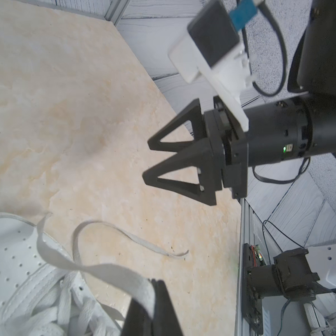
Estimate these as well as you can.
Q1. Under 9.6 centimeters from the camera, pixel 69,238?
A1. nope

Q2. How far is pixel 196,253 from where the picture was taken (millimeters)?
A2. approximately 383 millimeters

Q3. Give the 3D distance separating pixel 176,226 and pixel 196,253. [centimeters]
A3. approximately 7.0 centimeters

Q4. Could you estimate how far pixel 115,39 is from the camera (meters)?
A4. approximately 0.539 meters

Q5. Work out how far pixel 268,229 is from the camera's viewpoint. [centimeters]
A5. approximately 77.4 centimeters

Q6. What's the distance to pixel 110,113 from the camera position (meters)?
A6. approximately 0.372 meters

